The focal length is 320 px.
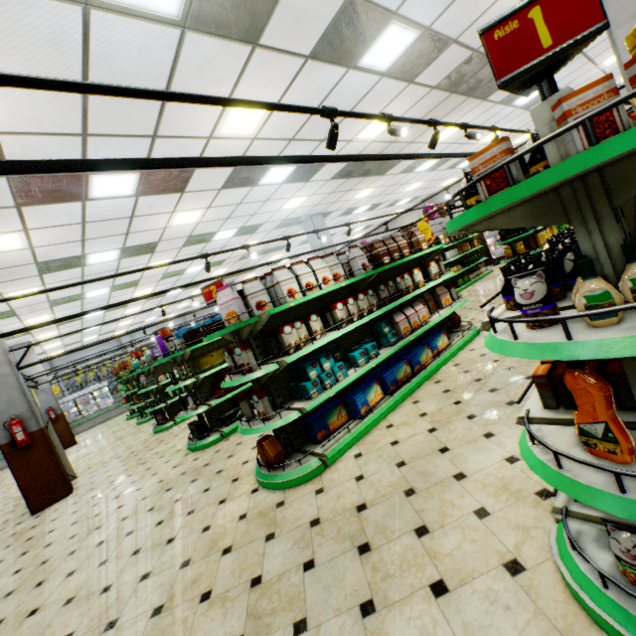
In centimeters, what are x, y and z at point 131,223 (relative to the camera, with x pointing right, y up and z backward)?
(-416, 212, -710)

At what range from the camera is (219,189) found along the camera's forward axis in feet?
23.6

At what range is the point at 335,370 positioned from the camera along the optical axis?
4121mm

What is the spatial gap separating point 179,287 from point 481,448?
16.0 feet

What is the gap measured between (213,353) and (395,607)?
17.9 ft

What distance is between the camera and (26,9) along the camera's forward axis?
2670 mm

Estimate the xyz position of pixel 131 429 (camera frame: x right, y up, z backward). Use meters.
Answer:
(-7.03, -4.22, -12.00)

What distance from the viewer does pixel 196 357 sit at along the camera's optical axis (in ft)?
22.4

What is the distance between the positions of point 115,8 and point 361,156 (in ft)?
8.61

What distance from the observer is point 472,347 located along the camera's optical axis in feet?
18.7

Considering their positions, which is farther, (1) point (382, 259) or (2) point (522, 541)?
(1) point (382, 259)

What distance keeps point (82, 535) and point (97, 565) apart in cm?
134

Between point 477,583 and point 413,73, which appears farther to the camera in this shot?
point 413,73

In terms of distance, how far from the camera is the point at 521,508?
215cm

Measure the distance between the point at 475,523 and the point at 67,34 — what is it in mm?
5365

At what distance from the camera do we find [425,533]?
226 centimetres

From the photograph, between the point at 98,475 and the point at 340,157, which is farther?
the point at 98,475

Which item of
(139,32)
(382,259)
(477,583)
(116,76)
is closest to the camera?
(477,583)

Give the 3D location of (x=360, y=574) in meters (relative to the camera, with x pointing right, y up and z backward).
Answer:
(0.29, -1.73, -2.15)

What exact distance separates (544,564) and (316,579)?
1436mm

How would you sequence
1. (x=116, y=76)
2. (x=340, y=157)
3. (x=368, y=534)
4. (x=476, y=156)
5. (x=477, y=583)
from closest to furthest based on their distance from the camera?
(x=476, y=156) < (x=477, y=583) < (x=368, y=534) < (x=340, y=157) < (x=116, y=76)

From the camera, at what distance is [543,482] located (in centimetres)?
228

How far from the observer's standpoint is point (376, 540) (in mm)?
2377
